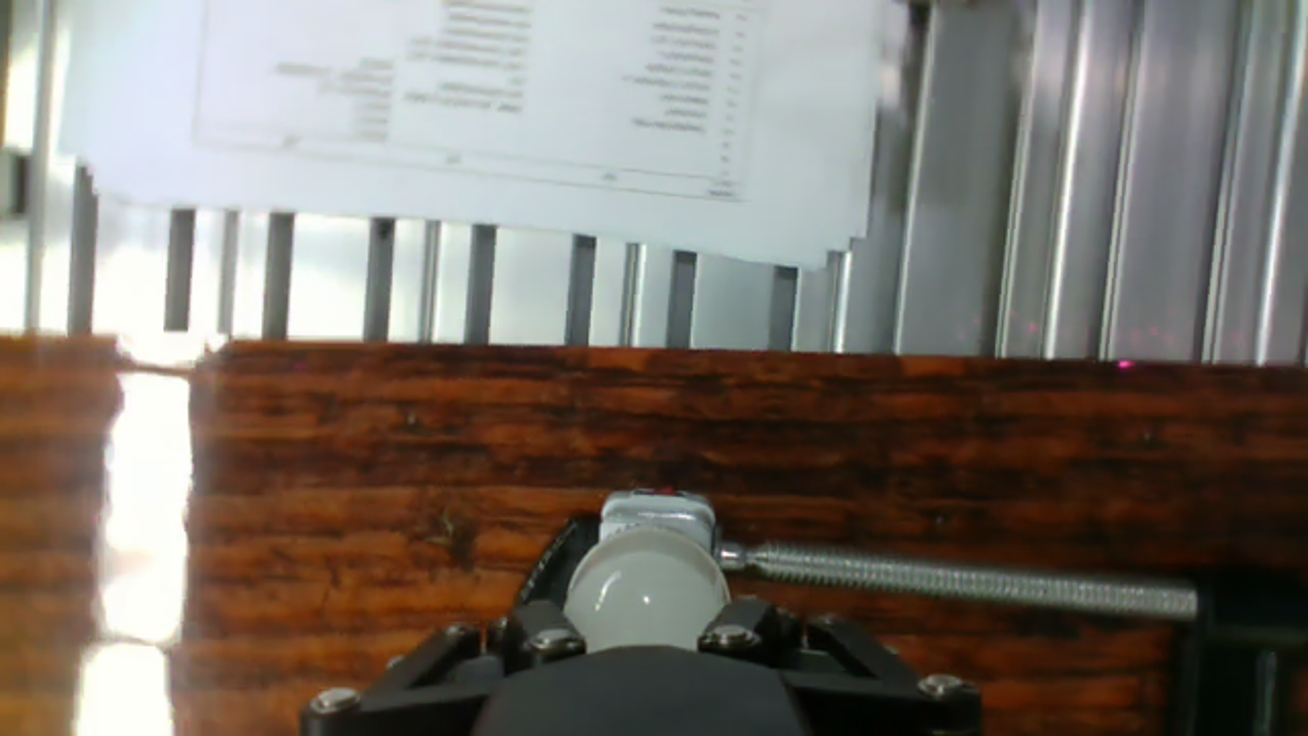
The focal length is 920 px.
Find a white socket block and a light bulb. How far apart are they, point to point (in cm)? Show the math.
White socket block: at (659, 508), depth ≈ 33.6 cm
Light bulb: at (644, 579), depth ≈ 24.5 cm
Gap across the image ≈ 0.6 cm
Depth gap = 33.6 − 24.5 = 9.1 cm
Total distance = √(gap across the image² + depth gap²) = √(0.6² + 9.1²) = 9.1 cm
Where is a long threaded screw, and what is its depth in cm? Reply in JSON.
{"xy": [961, 583], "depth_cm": 33.9}
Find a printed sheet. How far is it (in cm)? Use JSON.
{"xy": [491, 103], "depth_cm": 35.5}
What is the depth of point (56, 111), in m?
0.36
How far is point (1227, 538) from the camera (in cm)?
35.3
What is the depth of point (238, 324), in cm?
36.4
